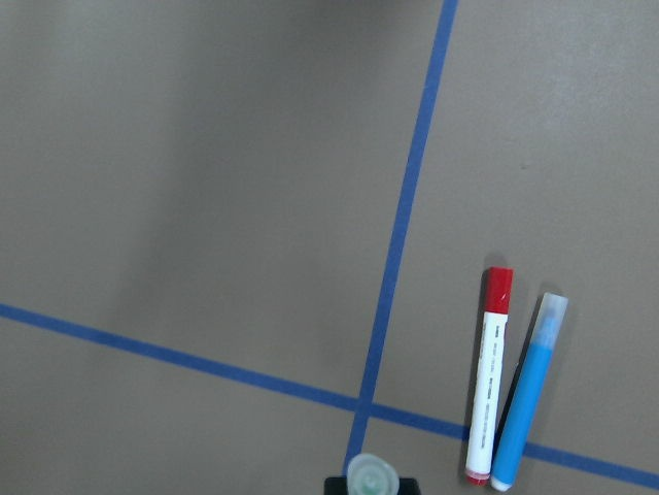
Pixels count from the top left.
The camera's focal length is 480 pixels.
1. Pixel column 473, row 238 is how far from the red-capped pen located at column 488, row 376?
9.4 centimeters
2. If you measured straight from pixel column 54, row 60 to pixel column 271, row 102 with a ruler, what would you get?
18.1 centimeters
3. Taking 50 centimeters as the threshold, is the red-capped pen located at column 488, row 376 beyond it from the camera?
no
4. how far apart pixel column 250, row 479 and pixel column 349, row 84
29.6 centimeters
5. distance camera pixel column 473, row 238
33.2 centimeters
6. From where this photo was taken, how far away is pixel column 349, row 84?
34.6 centimeters
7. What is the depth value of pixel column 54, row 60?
37.5 centimeters
